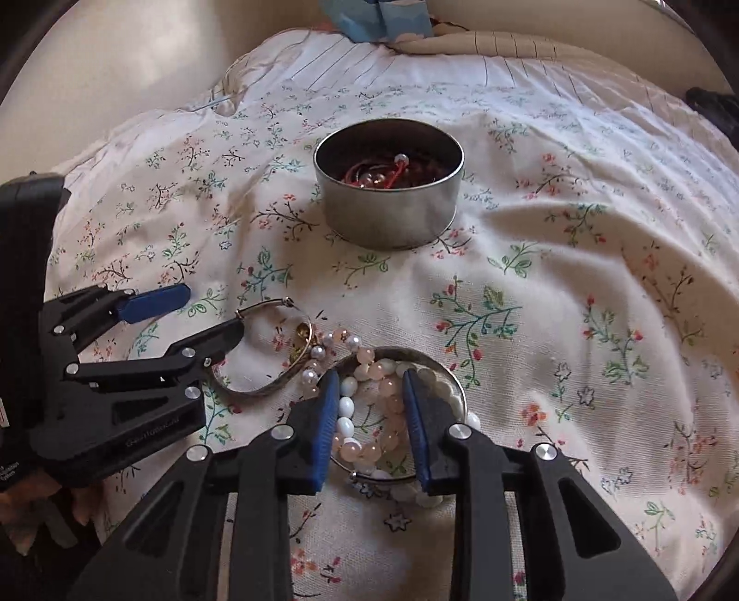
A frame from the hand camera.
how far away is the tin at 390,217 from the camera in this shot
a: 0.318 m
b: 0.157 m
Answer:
b
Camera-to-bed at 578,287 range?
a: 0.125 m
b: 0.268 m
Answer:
a
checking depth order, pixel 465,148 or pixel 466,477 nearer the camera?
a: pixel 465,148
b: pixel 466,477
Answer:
b
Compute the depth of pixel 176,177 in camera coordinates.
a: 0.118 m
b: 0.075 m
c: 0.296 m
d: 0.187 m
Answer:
c
